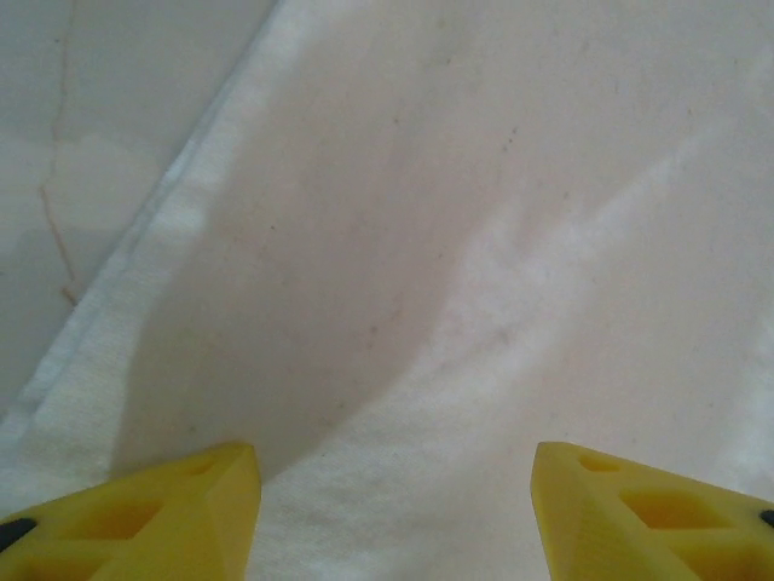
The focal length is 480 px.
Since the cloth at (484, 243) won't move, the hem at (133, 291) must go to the right in the image to meet it.
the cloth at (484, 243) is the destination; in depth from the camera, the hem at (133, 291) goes farther
